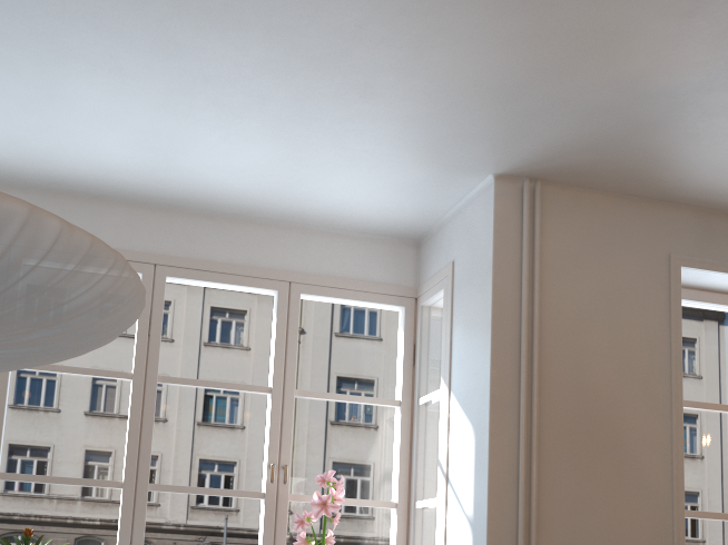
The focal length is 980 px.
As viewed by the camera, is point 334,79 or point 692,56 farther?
point 334,79

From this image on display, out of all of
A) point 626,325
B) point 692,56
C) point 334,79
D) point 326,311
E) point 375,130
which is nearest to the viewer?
point 692,56

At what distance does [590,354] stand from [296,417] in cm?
5184

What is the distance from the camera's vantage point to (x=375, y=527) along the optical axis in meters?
53.0

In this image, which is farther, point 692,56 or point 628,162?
point 628,162

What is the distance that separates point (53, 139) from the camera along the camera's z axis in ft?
14.2

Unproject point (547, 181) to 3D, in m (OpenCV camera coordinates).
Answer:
(0.82, -0.40, 4.56)

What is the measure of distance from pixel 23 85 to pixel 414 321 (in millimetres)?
2313

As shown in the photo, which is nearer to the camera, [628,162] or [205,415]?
[628,162]

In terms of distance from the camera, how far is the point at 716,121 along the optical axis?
396 centimetres

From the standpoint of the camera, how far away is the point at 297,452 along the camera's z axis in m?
54.8

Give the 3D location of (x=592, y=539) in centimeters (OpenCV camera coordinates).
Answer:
(99, 115, 416)

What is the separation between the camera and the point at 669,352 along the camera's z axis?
4.53 meters

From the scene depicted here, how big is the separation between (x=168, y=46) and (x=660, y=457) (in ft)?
8.86

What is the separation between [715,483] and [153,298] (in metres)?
49.4

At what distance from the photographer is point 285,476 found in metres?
4.74

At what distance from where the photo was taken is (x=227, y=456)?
5702 centimetres

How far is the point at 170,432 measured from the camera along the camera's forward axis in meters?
57.5

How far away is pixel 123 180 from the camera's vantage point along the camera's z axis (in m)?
4.74

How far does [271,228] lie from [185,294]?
55.8 m

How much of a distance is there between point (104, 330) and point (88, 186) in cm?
261

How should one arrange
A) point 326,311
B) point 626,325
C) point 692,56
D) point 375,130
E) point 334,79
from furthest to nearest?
point 326,311
point 626,325
point 375,130
point 334,79
point 692,56

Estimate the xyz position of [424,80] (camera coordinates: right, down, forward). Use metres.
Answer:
(0.22, -0.70, 3.74)
